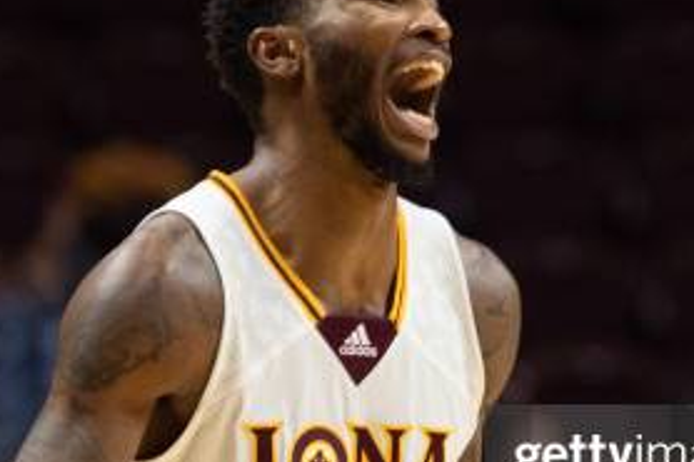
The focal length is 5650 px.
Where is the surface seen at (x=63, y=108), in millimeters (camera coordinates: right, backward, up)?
(-902, -17992, 390)

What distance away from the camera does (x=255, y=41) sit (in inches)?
286

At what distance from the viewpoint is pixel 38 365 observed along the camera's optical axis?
14.3m

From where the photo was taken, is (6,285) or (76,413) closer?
(76,413)

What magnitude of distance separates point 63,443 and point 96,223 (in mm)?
8645

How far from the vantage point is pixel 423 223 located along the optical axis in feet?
24.8

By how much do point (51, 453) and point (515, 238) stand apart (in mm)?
11132

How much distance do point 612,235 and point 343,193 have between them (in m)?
11.0

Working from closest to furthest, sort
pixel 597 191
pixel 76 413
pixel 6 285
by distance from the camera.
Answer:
pixel 76 413 < pixel 6 285 < pixel 597 191

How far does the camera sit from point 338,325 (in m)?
7.07

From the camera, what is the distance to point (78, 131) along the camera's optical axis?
17991mm

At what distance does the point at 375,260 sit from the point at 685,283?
10.2m

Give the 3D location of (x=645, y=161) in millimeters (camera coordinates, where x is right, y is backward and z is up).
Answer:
(966, -18286, 226)

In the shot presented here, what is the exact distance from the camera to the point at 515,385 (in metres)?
15.0

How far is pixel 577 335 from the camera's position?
1714 cm

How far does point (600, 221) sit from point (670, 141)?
2.31 feet

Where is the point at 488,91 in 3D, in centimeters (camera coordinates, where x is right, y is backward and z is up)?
(47, -1882, 47)

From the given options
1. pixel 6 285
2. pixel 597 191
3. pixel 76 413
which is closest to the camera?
pixel 76 413

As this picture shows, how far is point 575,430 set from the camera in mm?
12237

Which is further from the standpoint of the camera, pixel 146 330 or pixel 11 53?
pixel 11 53

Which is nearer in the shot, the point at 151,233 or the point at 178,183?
the point at 151,233

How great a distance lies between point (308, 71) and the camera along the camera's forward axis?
7.16 m

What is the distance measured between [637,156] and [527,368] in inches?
118
